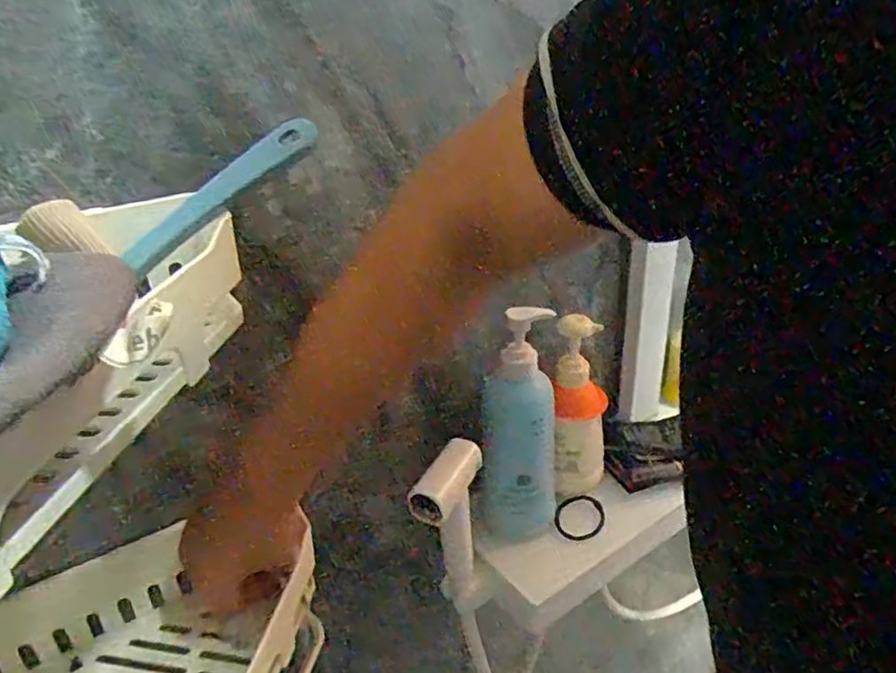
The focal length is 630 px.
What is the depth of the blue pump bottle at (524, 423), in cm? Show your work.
Edge pixels: (519, 307), (519, 541)
True size ≈ 20.9 cm
Size in pixels = 541 - 307 = 234 px
Depth = focal length * true size / size in pixels = 630 * 20.9 / 234 = 56.3 cm
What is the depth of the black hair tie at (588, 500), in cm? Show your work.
Edge pixels: (553, 518), (605, 518)
True size ≈ 5.2 cm
Size in pixels = 605 - 553 = 52 px
Depth = focal length * true size / size in pixels = 630 * 5.2 / 52 = 63.0 cm
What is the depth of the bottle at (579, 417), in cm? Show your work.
Edge pixels: (579, 313), (582, 494)
True size ≈ 17.8 cm
Size in pixels = sqrt((582 - 579)^2 + (494 - 313)^2) = 181 px
Depth = focal length * true size / size in pixels = 630 * 17.8 / 181 = 62.0 cm
